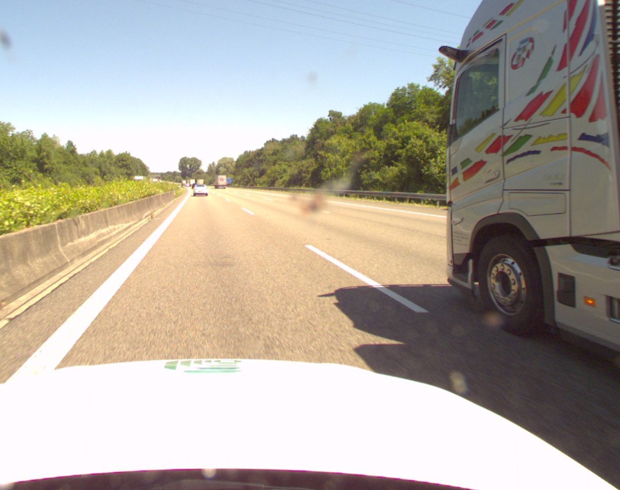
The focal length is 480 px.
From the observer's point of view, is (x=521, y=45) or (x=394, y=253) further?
(x=394, y=253)

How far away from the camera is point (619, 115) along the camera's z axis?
3.97m

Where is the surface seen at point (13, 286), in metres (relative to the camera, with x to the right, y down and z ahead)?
(-4.04, 0.61, 5.85)

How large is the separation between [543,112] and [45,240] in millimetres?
7215

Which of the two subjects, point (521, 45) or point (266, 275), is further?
point (266, 275)

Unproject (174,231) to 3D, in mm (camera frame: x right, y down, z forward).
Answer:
(-4473, -389, 14924)

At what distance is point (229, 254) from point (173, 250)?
1.37 m

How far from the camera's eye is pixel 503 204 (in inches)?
218

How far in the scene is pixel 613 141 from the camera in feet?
13.2

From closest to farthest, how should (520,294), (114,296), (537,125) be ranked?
(537,125) < (520,294) < (114,296)

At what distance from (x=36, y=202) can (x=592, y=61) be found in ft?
25.0

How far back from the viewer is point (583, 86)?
14.0 feet

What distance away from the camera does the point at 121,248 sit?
1073 cm

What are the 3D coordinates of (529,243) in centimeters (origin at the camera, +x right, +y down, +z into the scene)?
(192, -6, 508)

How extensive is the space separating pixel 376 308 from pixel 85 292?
3.90 m

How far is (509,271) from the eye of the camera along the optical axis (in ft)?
17.9

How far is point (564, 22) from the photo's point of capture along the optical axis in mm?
4461

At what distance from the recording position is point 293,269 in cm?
877

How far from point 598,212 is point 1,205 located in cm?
726

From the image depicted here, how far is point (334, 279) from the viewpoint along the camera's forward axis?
8.02 meters

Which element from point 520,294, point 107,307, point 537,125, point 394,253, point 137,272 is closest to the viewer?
point 537,125

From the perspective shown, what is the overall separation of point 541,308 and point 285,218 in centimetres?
1580

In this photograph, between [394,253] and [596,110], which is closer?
[596,110]
